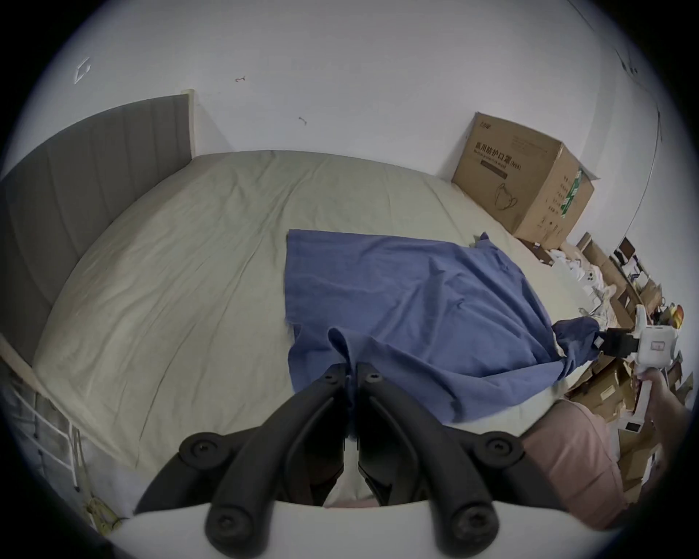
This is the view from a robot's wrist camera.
What's the distance to the olive-green sheet near x=188, y=265 from the camera position? A rough figure will do. about 28 centimetres
Is the distance from the camera to point x=511, y=223 greater than the distance to point x=375, y=386? yes
how far away is the olive-green sheet near x=188, y=265 from point x=348, y=166
A rough figure will do. about 74 centimetres
From the camera's point of view, is point x=524, y=211 or point x=419, y=219 farther away? point x=524, y=211
In terms of distance to the camera, which is greater: point x=348, y=166 or point x=486, y=373? point x=348, y=166
Let me check the distance from point x=486, y=373 to point x=419, y=219. A rough figure will do. about 43 centimetres
How far away from the viewer does point x=308, y=181 sit? A rough figure will do. about 59 centimetres
